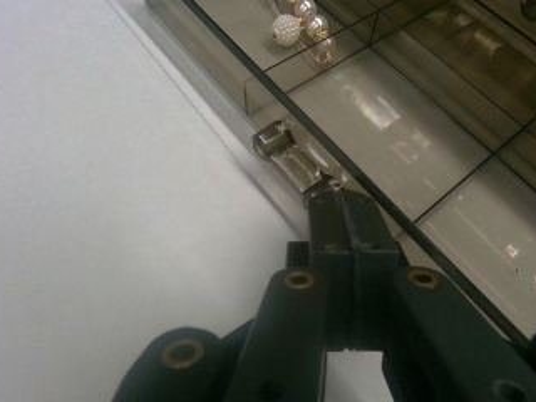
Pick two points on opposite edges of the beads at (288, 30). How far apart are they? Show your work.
Real size ≈ 1.2 cm
Endpoints: (274, 23), (299, 36)
Size in the image = sqrt((299 - 274)^2 + (36 - 23)^2) = 28 px
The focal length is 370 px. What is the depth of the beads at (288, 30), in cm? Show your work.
Distance from the camera = focal length * real size / size in the image = 370 * 1.2 / 28 = 15.9 cm
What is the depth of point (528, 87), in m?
0.131
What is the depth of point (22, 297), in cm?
10.2
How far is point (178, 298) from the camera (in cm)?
10.7
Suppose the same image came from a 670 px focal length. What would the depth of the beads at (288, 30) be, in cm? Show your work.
Distance from the camera = focal length * real size / size in the image = 670 * 1.2 / 28 = 28.7 cm
